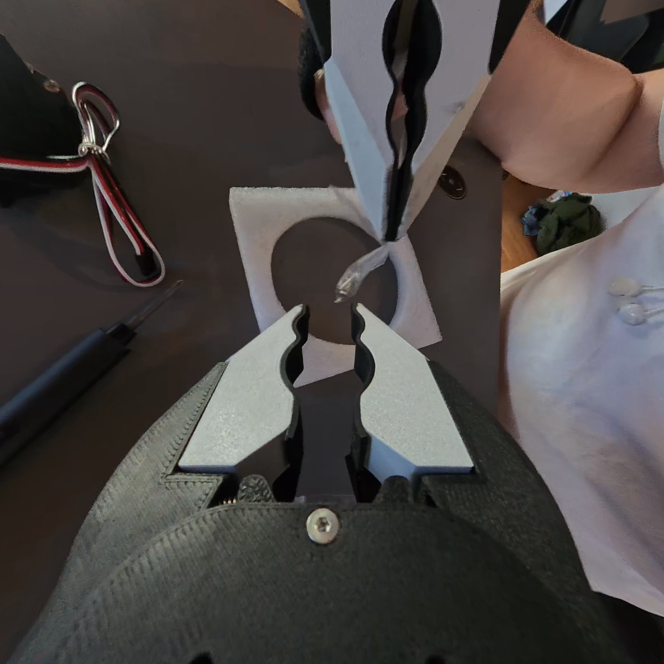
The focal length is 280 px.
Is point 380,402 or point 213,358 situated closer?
point 380,402

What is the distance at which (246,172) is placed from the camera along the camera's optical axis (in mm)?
177

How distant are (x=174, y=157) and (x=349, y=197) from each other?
107mm

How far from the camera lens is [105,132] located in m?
0.145

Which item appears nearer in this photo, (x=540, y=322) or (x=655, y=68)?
(x=540, y=322)

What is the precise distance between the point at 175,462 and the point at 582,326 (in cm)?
26.8

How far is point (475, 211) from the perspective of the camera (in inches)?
10.17

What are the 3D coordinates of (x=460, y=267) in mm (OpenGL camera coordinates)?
(108, 54, -235)

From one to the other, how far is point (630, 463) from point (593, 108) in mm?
276

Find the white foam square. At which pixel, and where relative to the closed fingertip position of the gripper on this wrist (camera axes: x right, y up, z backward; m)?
(251, 230), offset (-0.045, 0.043, -0.004)

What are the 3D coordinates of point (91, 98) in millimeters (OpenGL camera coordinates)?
(-130, 126, -151)

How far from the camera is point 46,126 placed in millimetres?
119

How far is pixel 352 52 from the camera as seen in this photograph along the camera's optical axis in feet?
0.318

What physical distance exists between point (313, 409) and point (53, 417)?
0.112 metres

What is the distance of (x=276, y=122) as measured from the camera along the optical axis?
0.194 m

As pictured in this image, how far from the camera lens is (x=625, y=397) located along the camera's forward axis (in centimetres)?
18.2

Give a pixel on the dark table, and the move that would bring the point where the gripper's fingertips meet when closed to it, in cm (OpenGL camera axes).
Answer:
(201, 108), offset (-8.1, 12.6, -2.1)

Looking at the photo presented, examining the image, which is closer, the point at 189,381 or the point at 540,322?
the point at 189,381

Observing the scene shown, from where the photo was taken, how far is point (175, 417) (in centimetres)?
7.5

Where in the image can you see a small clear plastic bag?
(359,275)
